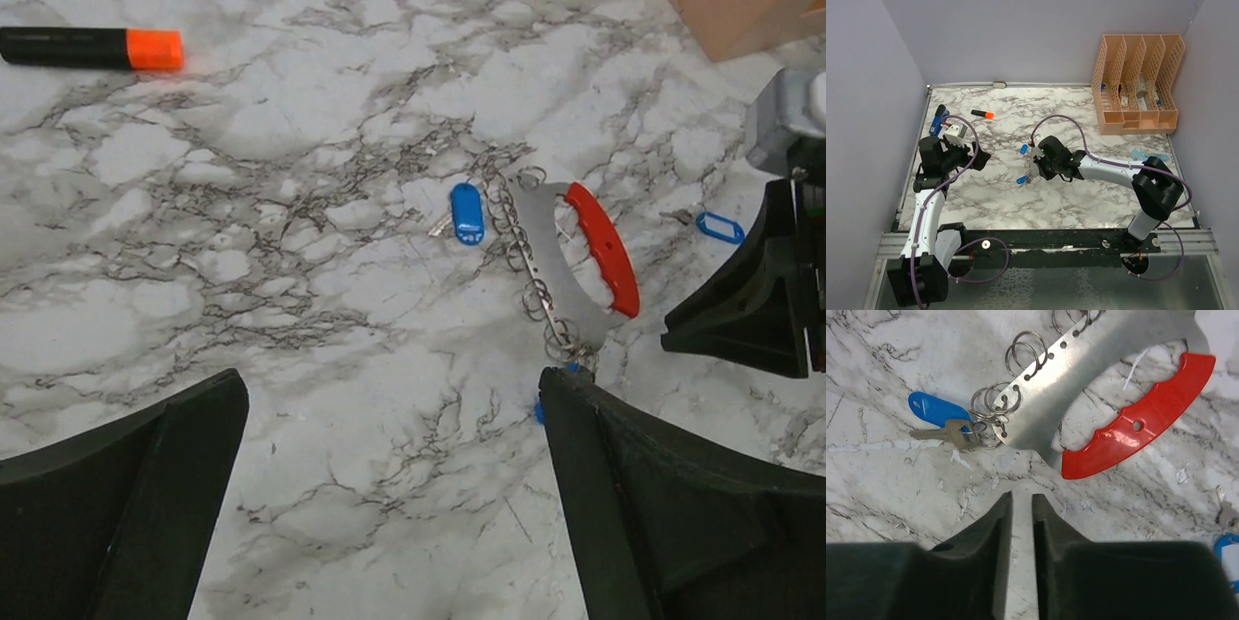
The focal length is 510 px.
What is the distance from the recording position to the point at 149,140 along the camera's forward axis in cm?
33.0

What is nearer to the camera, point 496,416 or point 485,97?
point 496,416

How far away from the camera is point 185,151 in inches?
13.15

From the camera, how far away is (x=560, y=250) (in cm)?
38.8

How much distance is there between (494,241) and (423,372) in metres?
0.12

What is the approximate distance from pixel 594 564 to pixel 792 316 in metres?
0.21

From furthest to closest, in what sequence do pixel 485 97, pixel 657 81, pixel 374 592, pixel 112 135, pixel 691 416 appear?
pixel 657 81 → pixel 485 97 → pixel 691 416 → pixel 112 135 → pixel 374 592

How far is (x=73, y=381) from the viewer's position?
27.6 centimetres

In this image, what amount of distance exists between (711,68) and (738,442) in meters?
0.38

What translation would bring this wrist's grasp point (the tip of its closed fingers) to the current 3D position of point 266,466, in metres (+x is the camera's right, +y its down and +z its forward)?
(-0.079, 0.066, 0.139)

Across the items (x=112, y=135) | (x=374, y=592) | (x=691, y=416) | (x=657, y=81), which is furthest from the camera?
(x=657, y=81)

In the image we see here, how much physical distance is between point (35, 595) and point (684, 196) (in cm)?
49.2

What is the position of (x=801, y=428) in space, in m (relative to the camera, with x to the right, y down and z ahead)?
(0.304, 0.089, 0.396)

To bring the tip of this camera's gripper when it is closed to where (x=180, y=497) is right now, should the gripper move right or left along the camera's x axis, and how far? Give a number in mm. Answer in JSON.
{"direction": "left", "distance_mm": 43}

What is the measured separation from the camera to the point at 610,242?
398mm

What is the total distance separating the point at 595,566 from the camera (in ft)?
0.35

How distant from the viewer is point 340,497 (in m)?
0.29

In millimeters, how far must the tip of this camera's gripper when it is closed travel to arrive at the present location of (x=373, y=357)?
176

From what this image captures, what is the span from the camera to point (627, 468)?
3.61 inches

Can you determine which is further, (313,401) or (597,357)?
(597,357)

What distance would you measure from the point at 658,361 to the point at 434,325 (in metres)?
0.18

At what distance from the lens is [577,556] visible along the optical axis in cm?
12.0

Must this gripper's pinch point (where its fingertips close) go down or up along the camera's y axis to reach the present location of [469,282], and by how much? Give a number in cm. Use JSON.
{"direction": "up", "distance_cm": 4.3}

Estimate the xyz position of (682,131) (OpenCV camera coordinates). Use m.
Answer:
(0.246, -0.173, 0.467)

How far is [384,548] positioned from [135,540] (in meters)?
0.22

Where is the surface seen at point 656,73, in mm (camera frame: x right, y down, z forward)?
(230, -233, 483)

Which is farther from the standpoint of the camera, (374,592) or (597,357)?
(597,357)
